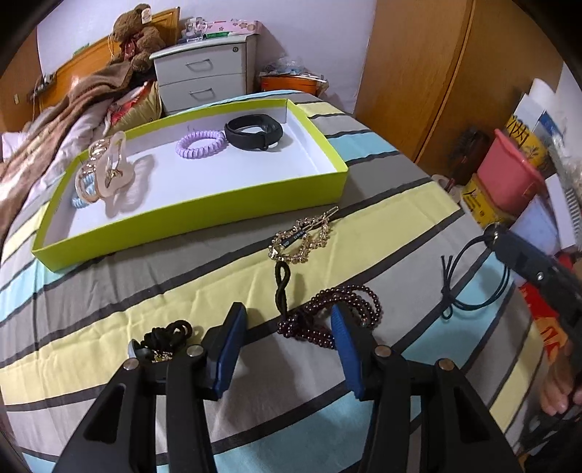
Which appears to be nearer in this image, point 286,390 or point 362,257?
point 286,390

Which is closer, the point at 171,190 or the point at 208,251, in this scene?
the point at 208,251

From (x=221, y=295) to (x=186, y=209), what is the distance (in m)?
0.058

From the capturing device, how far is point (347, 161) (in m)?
0.209

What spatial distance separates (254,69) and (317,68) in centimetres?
38.6

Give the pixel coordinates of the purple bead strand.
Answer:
(327,317)

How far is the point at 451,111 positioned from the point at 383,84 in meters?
0.457

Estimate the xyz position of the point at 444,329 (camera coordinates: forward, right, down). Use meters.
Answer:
(0.123, 0.111, 0.056)

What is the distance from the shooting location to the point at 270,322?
0.404 ft

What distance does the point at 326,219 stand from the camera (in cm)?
15.7

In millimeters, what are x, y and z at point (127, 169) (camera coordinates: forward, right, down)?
(174, -164, -82)

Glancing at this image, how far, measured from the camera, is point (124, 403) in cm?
4.4

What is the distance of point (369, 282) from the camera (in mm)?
140

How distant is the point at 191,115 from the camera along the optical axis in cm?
20.1

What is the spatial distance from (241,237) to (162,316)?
7.6 centimetres

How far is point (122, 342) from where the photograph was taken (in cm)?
10.5

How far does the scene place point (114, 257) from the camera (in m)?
0.135

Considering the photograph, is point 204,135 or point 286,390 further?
point 204,135
